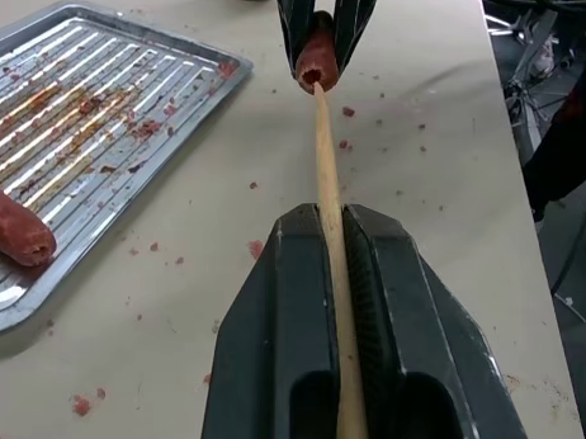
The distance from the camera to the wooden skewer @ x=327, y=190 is 10.9 cm.
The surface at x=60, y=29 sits 32.5 cm from the camera.
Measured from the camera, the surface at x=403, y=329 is 6.4 cm away.
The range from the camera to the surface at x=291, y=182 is 24.9 cm.
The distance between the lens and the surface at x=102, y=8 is 34.6 cm.
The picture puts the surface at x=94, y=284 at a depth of 19.2 cm.
